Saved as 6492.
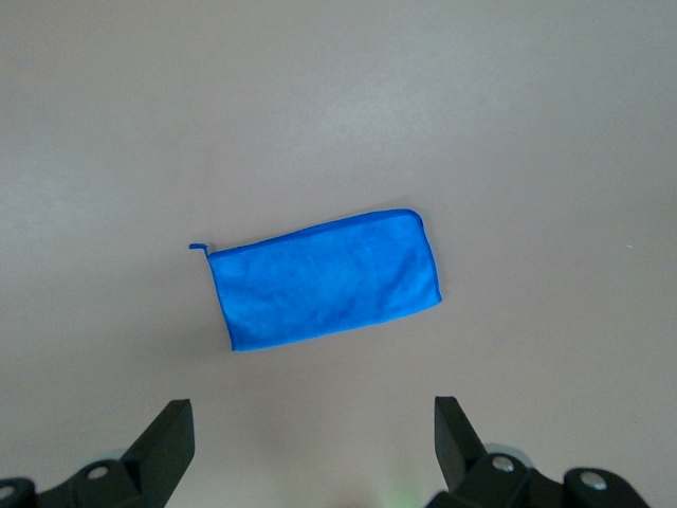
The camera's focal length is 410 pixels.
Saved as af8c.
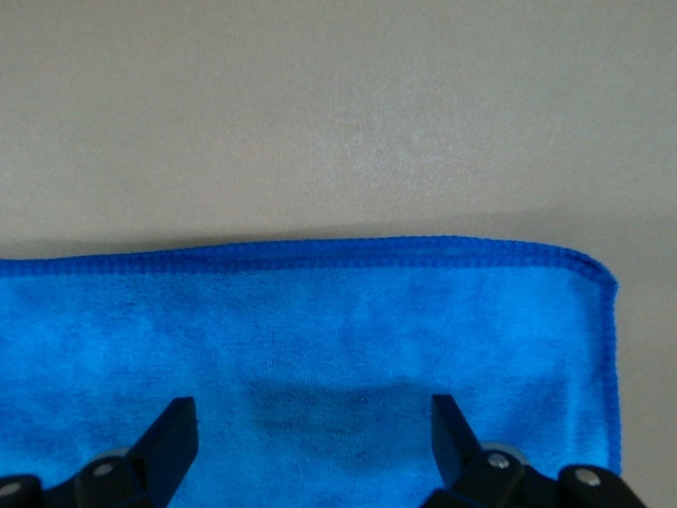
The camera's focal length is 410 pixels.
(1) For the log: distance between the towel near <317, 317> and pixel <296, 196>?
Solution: 4.6 centimeters
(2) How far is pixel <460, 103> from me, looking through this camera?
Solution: 14.7 centimeters
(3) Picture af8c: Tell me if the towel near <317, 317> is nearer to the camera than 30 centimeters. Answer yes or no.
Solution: Yes
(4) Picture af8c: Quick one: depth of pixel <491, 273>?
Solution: 15.3 centimeters
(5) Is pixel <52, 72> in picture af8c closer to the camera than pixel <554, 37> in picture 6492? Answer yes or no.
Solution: Yes
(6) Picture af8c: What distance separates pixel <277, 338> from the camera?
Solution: 15.5 centimeters
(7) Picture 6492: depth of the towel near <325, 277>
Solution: 55.2 centimeters
